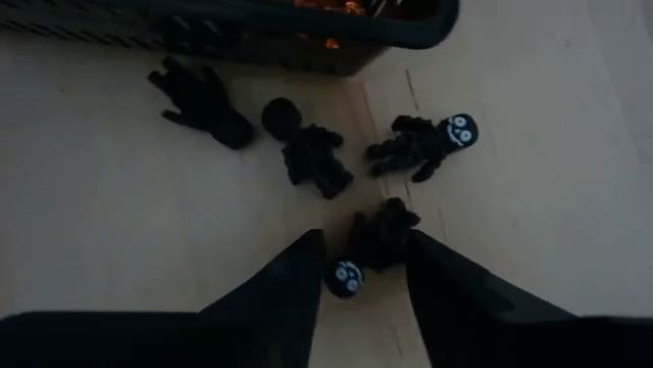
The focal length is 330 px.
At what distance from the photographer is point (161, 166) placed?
3.78 inches

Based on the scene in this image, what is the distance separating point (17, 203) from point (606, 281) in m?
0.175

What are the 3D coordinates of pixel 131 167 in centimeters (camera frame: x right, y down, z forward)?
(-5.8, -0.6, 9.5)

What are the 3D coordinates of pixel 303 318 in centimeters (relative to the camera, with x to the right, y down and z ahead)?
(-0.6, 2.9, 7.3)

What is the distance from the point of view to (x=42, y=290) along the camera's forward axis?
0.093 metres

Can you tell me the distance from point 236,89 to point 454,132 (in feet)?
0.213

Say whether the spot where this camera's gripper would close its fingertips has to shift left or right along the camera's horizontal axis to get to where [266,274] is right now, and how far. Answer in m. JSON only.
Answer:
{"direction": "left", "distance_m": 0.024}

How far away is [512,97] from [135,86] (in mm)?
114

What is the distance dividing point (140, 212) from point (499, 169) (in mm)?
107

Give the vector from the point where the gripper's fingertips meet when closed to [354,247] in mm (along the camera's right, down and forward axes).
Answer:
(-4, -1, -14)

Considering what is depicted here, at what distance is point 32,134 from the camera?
0.095 m

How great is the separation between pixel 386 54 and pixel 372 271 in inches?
2.57

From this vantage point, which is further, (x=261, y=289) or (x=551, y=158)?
(x=551, y=158)

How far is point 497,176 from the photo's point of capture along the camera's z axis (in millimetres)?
100

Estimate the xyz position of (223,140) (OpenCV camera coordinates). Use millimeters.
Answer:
(-30, -13, 94)

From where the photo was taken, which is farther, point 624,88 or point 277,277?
point 624,88

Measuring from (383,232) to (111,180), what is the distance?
0.261ft

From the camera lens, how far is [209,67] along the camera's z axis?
0.312ft

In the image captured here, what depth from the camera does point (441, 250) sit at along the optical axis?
8.7 cm

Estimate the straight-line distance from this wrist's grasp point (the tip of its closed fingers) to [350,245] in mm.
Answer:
14

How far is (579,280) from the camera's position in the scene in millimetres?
100

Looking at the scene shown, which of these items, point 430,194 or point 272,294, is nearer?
point 272,294

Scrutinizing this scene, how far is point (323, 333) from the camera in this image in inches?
3.76

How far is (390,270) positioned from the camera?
97 millimetres

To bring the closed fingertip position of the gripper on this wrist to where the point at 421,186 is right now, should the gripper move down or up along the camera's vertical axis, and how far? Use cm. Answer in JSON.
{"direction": "up", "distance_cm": 1.8}
